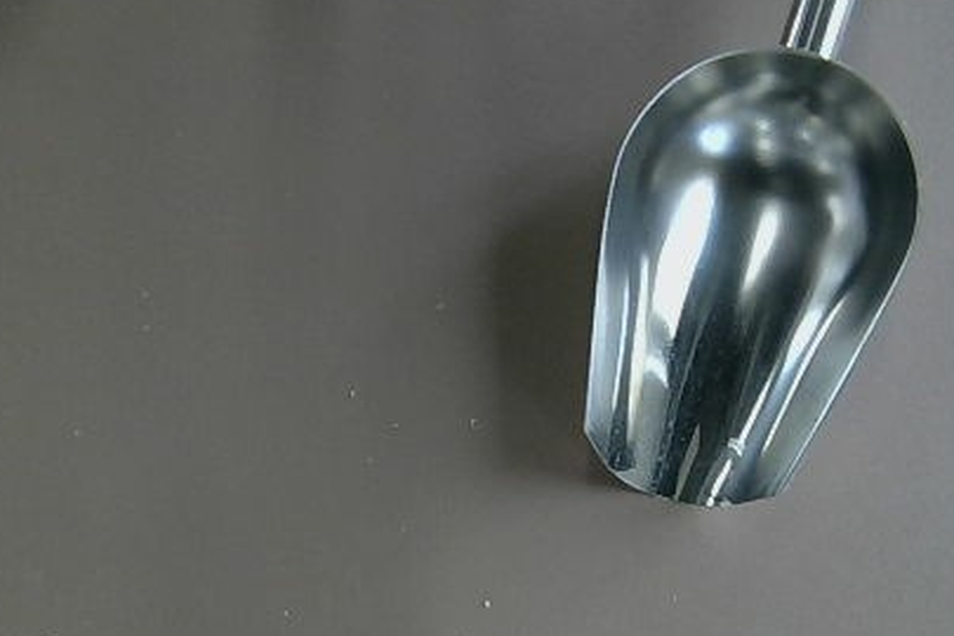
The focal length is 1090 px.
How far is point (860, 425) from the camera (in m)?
0.378
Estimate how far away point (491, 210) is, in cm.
38.6
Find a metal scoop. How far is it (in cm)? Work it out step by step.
Position in the image: (762, 196)
Endpoints: (623, 146), (911, 218)
Apparent size = √((911 - 623)² + (218 - 146)²) = 297 px
Actual size ≈ 9.3 cm
Distance = focal length · actual size / apparent size = 1090 · 9.3 / 297 = 34.1 cm
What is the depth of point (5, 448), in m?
0.386
